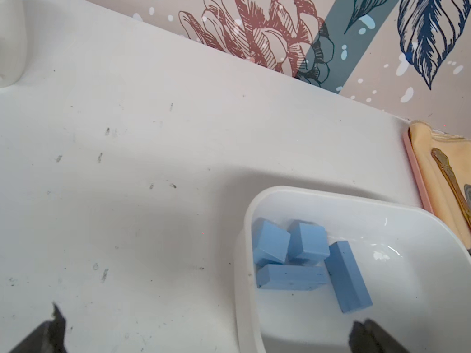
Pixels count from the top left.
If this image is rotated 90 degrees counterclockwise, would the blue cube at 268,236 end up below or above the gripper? above
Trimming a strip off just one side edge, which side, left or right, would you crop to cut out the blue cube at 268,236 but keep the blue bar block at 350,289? left
